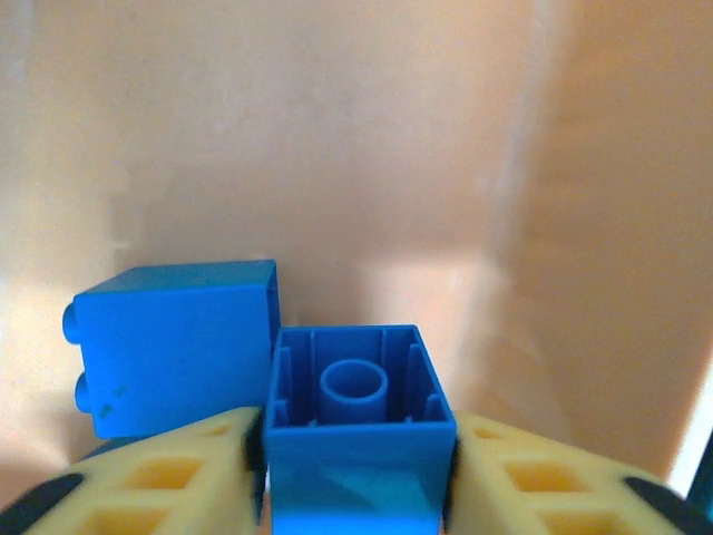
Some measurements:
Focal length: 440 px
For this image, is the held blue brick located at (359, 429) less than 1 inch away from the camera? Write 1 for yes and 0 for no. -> 0
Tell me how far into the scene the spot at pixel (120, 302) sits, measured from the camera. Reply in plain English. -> From where the picture was taken, the spot at pixel (120, 302) is about 3.4 inches away.
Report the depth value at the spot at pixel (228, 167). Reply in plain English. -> The distance between the lens and the spot at pixel (228, 167) is 4.5 inches.
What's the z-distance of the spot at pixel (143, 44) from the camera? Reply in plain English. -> From the lens, the spot at pixel (143, 44) is about 4.2 inches away.
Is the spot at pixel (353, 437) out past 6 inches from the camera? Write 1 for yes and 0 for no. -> 0
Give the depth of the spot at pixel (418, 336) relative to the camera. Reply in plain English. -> The distance from the camera to the spot at pixel (418, 336) is 3.7 inches.
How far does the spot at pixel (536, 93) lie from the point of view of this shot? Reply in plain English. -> The estimated depth of the spot at pixel (536, 93) from the camera is 4.7 inches.
